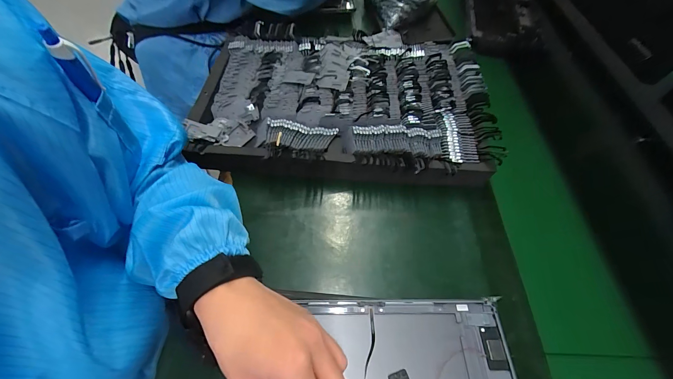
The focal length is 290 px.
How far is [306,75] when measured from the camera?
46.1cm

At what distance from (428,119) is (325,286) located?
0.28 meters

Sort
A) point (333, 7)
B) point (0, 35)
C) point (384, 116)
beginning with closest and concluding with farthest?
point (0, 35)
point (384, 116)
point (333, 7)

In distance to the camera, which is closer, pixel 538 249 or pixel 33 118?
pixel 33 118

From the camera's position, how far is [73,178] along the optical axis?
20.5 cm

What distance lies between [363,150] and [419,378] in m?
0.27

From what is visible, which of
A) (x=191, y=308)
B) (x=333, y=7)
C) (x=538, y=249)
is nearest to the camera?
(x=191, y=308)

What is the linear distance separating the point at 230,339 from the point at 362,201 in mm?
244

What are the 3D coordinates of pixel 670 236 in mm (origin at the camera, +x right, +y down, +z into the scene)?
(717, 101, 620)

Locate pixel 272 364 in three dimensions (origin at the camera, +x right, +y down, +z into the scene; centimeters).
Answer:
(-4.4, 12.0, 19.8)

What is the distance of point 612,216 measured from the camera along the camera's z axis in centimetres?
66.7

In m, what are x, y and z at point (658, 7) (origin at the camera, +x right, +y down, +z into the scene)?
(0.578, -0.326, 0.518)

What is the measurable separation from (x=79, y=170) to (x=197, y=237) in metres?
0.09

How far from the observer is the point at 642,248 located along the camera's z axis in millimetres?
662

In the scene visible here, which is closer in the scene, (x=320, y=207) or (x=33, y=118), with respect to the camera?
(x=33, y=118)

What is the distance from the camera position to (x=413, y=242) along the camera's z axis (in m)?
0.37

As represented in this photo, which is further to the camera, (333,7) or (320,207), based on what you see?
(333,7)

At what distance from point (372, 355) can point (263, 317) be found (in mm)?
125

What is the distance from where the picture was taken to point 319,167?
0.39 meters

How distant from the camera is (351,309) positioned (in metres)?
0.29

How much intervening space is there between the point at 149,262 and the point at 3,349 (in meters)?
0.09

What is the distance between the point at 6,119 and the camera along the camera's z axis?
0.16 m

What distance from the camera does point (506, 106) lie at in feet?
1.72
